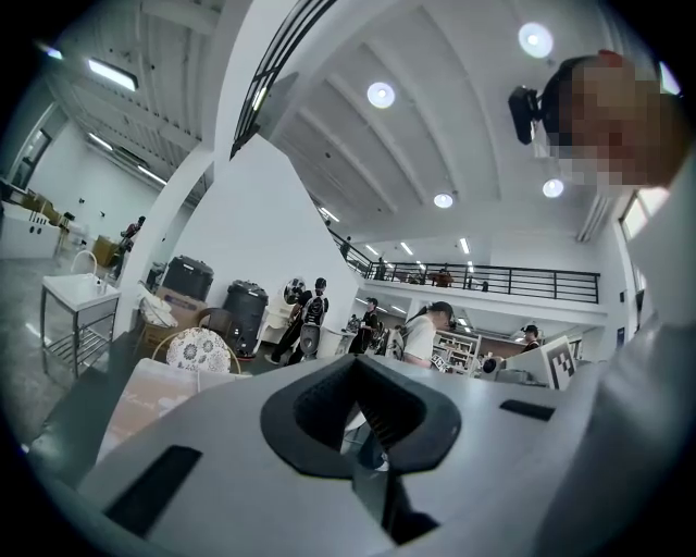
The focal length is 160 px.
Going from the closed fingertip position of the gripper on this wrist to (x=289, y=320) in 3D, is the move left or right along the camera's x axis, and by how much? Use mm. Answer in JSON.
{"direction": "left", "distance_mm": 973}

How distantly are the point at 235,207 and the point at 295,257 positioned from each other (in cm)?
139.2

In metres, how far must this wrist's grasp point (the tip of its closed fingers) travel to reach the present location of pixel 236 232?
2.989

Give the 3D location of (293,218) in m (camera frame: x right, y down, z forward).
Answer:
(-1.112, -1.151, 3.000)

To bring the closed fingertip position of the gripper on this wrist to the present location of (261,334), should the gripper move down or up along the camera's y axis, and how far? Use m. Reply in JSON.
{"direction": "down", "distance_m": 0.851}

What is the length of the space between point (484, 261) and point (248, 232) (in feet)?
29.324

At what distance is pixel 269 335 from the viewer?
279.4 centimetres

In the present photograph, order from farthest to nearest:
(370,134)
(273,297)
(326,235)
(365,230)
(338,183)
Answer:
(365,230) > (338,183) > (370,134) > (326,235) > (273,297)

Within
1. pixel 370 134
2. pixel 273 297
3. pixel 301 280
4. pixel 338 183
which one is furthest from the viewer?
pixel 338 183

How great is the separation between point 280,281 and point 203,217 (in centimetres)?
167.4

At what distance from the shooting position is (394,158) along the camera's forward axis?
178.58 inches

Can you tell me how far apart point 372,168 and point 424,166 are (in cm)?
180.6

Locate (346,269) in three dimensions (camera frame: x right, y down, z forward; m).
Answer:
(-0.100, -0.201, 4.115)

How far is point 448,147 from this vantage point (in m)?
3.513

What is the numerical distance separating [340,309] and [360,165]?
194.16 inches

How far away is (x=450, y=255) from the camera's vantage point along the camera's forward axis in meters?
7.181

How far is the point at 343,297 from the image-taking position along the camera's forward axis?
4.092 meters

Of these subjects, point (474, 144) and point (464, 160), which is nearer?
point (474, 144)

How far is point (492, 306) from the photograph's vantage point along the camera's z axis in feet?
11.231

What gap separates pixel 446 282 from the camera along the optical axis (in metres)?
5.149

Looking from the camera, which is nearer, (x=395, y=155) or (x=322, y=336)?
(x=322, y=336)

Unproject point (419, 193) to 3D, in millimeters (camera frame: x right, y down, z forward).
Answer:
(2540, -3113, 5432)

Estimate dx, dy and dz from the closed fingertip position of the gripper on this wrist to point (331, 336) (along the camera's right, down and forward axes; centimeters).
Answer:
(-42.1, 122.8, 329.5)

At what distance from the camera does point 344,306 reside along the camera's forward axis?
414.9 centimetres

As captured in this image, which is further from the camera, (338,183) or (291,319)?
(338,183)

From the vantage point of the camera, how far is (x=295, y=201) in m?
3.005

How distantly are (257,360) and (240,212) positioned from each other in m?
2.374
